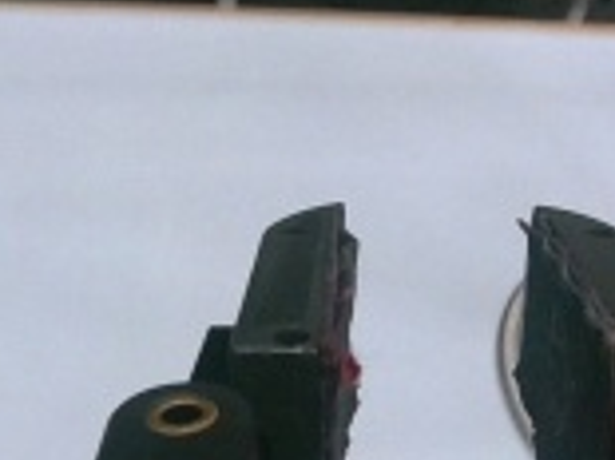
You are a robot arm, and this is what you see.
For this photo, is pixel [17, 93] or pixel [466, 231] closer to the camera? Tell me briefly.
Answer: Pixel [466, 231], by the look of it.
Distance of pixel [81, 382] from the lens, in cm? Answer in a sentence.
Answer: I'd say 21.2 cm.
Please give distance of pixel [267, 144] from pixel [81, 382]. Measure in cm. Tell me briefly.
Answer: Best guess: 12.9 cm.
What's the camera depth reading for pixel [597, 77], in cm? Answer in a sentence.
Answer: The camera is 39.7 cm from pixel [597, 77].
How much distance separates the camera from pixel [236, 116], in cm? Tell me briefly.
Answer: Close to 32.7 cm.
